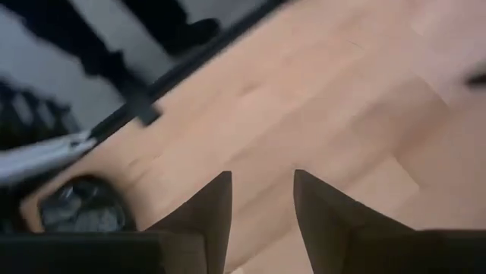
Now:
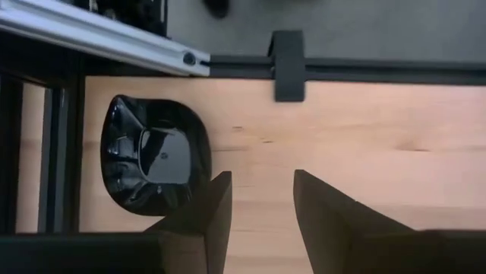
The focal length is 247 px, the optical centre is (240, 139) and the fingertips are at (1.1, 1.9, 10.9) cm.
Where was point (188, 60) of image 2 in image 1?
[74, 144]
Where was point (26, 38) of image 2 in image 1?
out of view
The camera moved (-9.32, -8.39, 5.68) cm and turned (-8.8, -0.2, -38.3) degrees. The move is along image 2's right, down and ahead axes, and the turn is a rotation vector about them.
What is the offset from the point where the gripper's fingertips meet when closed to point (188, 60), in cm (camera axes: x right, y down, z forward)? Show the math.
In image 1: (74, 144)
Lens distortion: small
With the camera's turn undone = (74, 144) rotated by (8.8, 0.2, 38.3) degrees = (115, 0)
Shift in x = 115 - 188 = -73 px
Pixels from centre = 115 - 240 = -125 px
Depth = (focal length * move right - pixels from centre * move ahead) / shift = (247 * (-9.32) - (-125) * 5.68) / (-73) = (-2302.04 - (-710)) / (-73) = -1592.04 / (-73) = 21.8 cm
Right of the camera = (x - centre x) * depth / focal length = (188 - 240) * 21.8 / 247 = -4.6 cm
Down from the camera = (y - centre y) * depth / focal length = (60 - 139) * 21.8 / 247 = -7.0 cm
Offset = (right, down, depth) - fingertips = (-4.6, -7.0, 21.8) - (1.1, 1.9, 10.9) = (-5.7, -8.9, 10.9) cm
If I closed now, would that point be between the fingertips? no
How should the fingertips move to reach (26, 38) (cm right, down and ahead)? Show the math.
In image 1: out of view, so can't triangulate
Depth ~ 15.6 cm
Right of the camera = (x - centre x) * depth / focal length = (26 - 240) * 15.6 / 247 = -13.5 cm
Down from the camera = (y - centre y) * depth / focal length = (38 - 139) * 15.6 / 247 = -6.4 cm
Offset = (right, down, depth) - fingertips = (-13.5, -6.4, 15.6) - (1.1, 1.9, 10.9) = (-14.6, -8.3, 4.7) cm
If I closed now, would that point be between the fingertips? no
